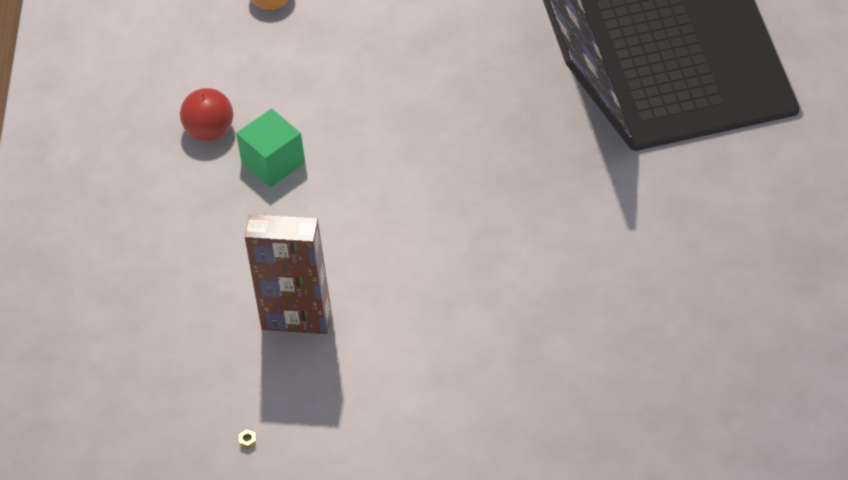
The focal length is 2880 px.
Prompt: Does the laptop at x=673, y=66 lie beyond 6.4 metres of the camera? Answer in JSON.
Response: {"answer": false}

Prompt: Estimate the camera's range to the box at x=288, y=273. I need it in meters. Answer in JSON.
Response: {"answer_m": 3.54}

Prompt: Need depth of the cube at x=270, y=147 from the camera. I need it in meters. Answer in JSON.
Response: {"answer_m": 3.75}

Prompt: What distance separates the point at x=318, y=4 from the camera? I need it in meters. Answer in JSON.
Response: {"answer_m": 3.99}

